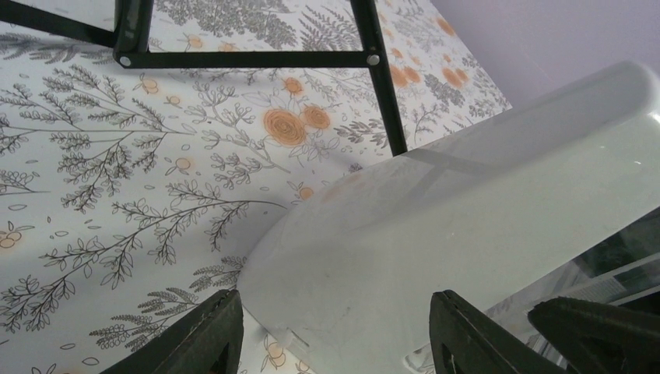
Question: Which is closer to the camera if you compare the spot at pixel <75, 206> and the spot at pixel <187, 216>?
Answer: The spot at pixel <75, 206> is nearer the lens.

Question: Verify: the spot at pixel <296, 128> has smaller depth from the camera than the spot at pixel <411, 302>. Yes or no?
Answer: no

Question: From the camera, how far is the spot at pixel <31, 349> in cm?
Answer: It's roughly 14.7 cm from the lens.

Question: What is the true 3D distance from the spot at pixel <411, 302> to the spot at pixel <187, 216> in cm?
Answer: About 14.8 cm.

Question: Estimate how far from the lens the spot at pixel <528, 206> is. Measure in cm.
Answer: Depth: 10.2 cm.

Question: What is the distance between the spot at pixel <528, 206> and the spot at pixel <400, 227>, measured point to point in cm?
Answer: It's about 4.1 cm.

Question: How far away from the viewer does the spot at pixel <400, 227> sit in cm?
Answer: The spot at pixel <400, 227> sits about 11.9 cm away.

